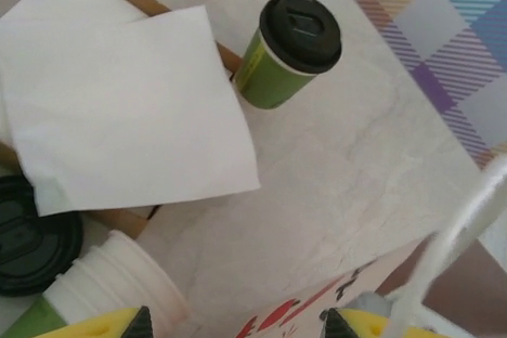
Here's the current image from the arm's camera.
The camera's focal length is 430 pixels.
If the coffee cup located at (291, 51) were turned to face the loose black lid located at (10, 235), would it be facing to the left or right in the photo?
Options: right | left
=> left
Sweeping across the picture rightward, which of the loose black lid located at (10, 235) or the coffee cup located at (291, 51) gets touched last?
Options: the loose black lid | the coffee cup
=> the coffee cup
